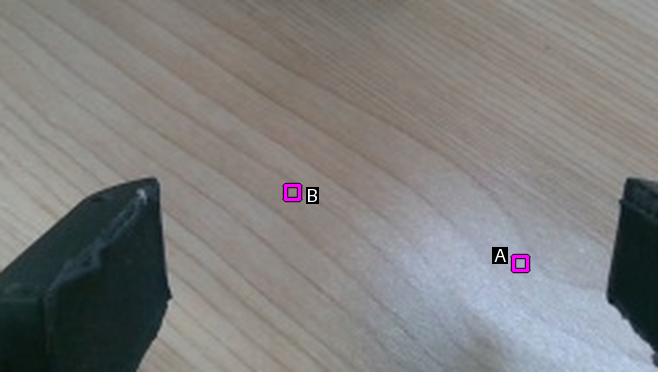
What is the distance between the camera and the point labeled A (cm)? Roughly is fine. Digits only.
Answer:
15
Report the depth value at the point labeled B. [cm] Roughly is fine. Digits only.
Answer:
16
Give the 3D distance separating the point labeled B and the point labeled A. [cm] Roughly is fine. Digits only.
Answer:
6
